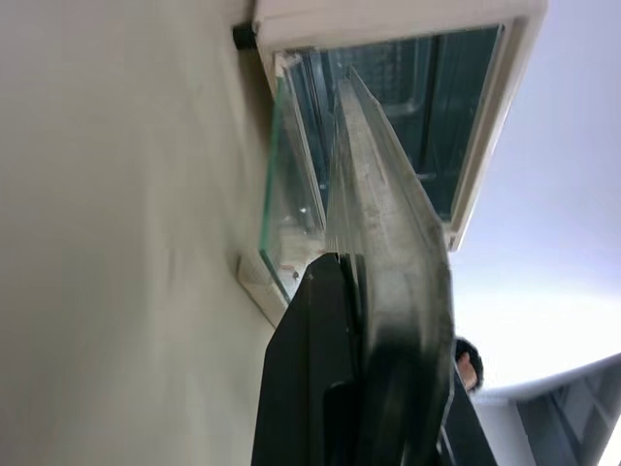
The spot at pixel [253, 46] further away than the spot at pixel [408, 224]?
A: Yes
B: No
A
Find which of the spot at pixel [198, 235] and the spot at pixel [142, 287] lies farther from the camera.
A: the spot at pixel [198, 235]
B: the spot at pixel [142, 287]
A
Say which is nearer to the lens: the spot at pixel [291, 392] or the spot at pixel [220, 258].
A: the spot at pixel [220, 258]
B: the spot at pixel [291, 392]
B
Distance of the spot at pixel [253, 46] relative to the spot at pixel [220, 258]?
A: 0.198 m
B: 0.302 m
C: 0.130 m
C
